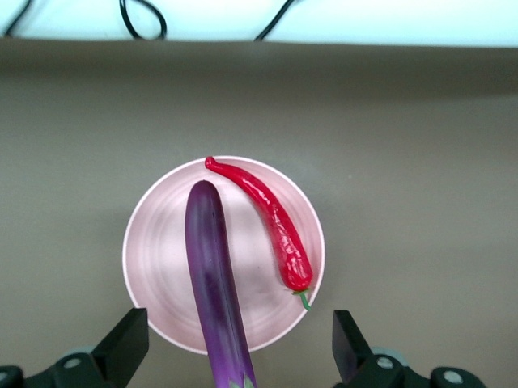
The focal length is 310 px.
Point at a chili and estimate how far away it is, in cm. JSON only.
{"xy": [271, 222], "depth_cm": 32.6}
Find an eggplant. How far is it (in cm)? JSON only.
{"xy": [212, 267], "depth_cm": 27.8}
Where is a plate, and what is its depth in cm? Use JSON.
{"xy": [158, 243], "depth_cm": 31.9}
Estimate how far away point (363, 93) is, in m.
0.353
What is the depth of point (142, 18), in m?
0.326
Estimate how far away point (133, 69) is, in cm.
32.9
